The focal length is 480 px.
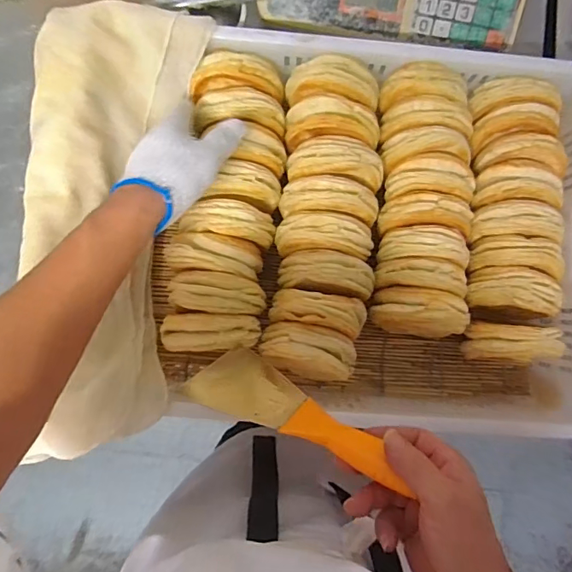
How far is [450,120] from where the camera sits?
52.5 centimetres

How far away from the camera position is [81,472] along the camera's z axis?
1.55 metres

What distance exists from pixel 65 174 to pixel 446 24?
0.50m

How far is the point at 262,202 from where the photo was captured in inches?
21.57

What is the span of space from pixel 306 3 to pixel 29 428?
56.2 cm

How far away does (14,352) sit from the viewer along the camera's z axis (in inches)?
12.92

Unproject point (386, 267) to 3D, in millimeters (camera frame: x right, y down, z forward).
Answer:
(114, -22, 531)

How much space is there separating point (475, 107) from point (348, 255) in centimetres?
24.4

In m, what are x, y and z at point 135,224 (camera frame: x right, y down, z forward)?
(-0.121, -0.051, 0.396)

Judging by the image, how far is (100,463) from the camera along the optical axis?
5.103 ft

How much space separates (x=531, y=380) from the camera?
597 millimetres

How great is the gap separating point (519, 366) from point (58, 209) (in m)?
0.56

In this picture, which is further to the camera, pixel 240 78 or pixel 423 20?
pixel 423 20

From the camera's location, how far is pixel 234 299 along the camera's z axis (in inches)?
19.99

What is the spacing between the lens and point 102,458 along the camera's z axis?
1556 mm

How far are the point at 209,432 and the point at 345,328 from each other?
2.943 ft

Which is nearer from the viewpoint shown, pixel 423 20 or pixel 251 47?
pixel 251 47

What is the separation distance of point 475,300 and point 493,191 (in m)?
0.13

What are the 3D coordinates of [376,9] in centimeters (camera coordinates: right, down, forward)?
(11.8, -35.7, 59.5)

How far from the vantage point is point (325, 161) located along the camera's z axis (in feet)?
1.69

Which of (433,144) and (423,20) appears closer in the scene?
(433,144)
